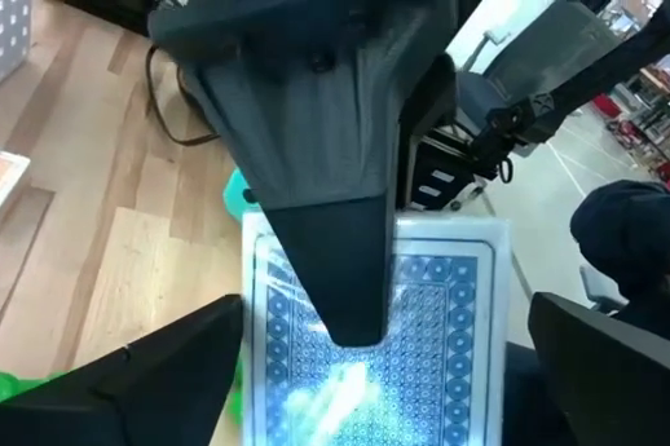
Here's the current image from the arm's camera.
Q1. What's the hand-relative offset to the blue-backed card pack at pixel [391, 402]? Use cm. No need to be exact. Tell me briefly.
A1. Approximately 0 cm left, 2 cm down and 1 cm back.

